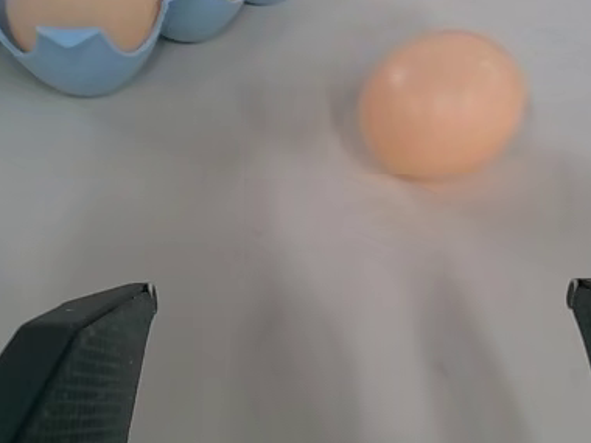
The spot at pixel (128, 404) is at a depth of 9.1 cm.
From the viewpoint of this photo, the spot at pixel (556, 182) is 18.6 cm away.
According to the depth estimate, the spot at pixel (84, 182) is 17.3 cm from the camera.
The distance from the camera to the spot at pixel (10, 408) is 6.3 cm.
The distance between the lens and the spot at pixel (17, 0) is 17.2 cm.
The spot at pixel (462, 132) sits 16.9 cm from the camera.
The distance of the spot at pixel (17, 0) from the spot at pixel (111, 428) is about 13.4 cm.
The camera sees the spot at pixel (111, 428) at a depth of 8.3 cm.
